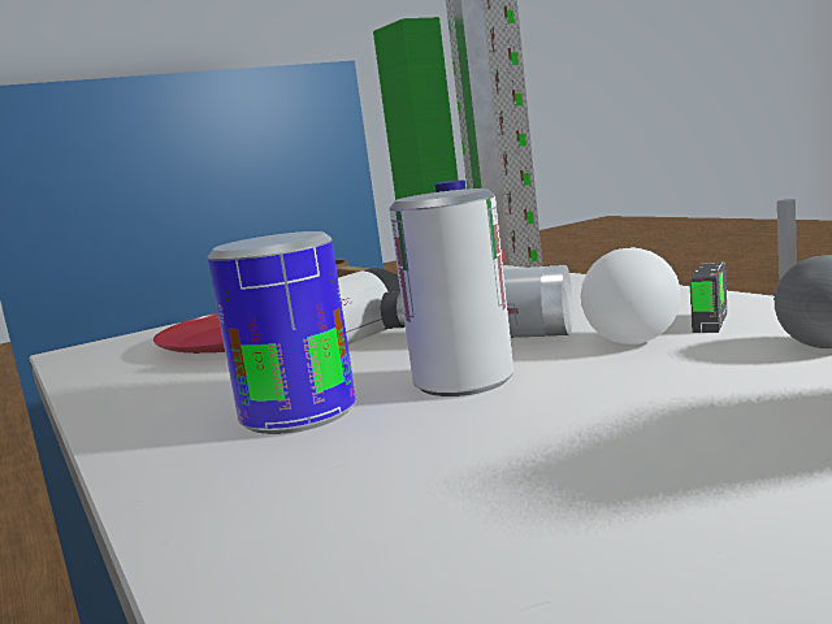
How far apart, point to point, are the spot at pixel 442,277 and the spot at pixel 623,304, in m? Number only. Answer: 0.130
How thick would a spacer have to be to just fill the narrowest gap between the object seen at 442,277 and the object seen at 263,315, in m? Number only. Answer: 0.038
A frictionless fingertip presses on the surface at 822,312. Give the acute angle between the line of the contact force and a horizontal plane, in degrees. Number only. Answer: 1
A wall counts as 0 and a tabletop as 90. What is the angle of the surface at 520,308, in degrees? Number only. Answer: 3
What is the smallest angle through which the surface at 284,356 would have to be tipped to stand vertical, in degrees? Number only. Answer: 0
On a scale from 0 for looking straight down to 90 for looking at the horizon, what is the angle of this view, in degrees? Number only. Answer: 78
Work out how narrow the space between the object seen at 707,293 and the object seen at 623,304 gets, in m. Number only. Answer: 0.010
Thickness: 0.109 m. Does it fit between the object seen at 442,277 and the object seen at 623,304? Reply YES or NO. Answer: NO
